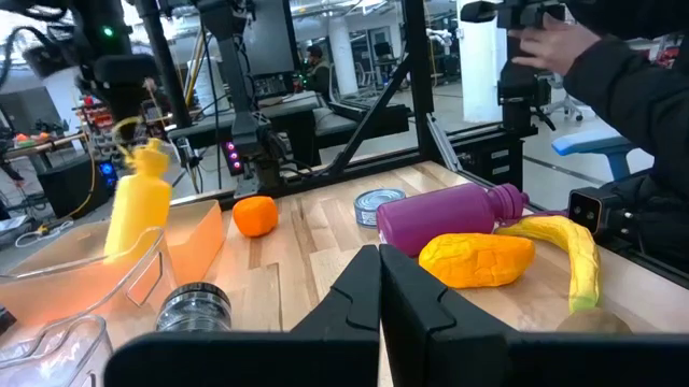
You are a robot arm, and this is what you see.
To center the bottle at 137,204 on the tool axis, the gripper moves 285 mm to the left and 108 mm down.
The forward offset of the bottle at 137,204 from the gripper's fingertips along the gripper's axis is 322 mm.
